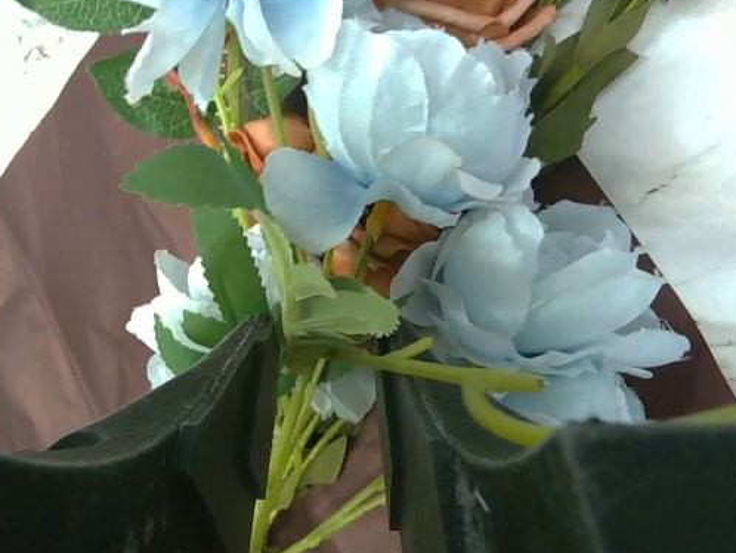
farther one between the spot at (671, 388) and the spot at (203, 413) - The spot at (671, 388)
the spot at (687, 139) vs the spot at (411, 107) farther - The spot at (687, 139)
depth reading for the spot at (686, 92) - 149 mm
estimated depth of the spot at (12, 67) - 296 mm
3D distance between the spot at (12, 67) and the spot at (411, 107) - 284 mm
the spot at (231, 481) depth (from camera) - 95 mm
